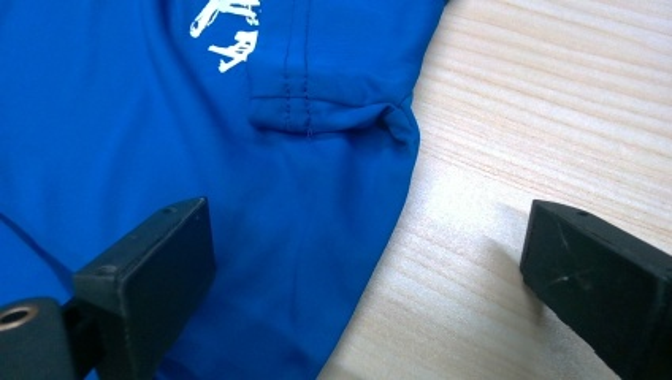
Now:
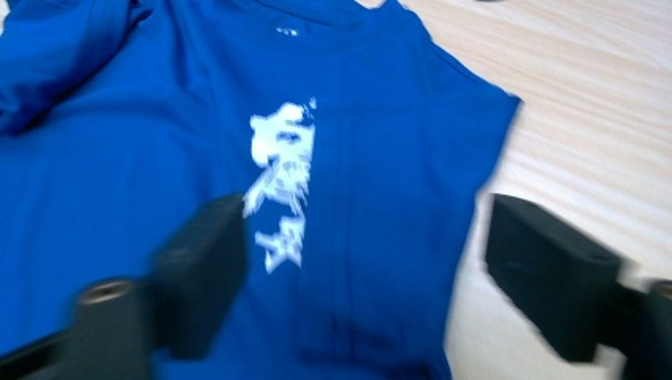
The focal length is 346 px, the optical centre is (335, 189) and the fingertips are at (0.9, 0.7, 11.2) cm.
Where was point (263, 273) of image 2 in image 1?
[216, 73]
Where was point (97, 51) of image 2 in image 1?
out of view
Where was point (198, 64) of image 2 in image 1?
out of view
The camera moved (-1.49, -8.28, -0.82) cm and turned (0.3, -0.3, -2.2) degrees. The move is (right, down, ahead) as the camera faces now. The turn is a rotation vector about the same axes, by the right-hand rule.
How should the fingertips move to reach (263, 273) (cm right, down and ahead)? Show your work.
Match in image 1: (216, 73)
Lens distortion: small
With the camera's turn undone = (216, 73) rotated by (-0.3, 0.3, 2.2) degrees = (223, 71)
Disparity in y = 71 − 273 = -202 px
Pixels from centre = 71 − 189 = -118 px
Depth = (focal length × move down − pixels from centre × move ahead) / disparity = (346 × (-8.28) − (-118) × (-0.82)) / (-202) = (-2864.88 − 96.76) / (-202) = -2961.64 / (-202) = 14.7 cm
Right of the camera = (x − centre x) × depth / focal length = (263 − 335) × 14.7 / 346 = -3.1 cm
Down from the camera = (y − centre y) × depth / focal length = (273 − 189) × 14.7 / 346 = 3.6 cm
Offset = (right, down, depth) − fingertips = (-3.1, 3.6, 14.7) − (0.9, 0.7, 11.2) = (-4.0, 2.9, 3.5) cm
Would the fingertips close on that exact spot? no
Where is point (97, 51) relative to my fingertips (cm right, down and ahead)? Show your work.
Match in image 1: out of view, so can't triangulate
Depth ≈ 20.3 cm
Right of the camera ≈ -14.1 cm
Down from the camera ≈ -8.2 cm
Offset = (right, down, depth) − fingertips = (-14.1, -8.2, 20.3) − (0.9, 0.7, 11.2) = (-15.0, -8.9, 9.1) cm
Would the fingertips close on that exact spot? no
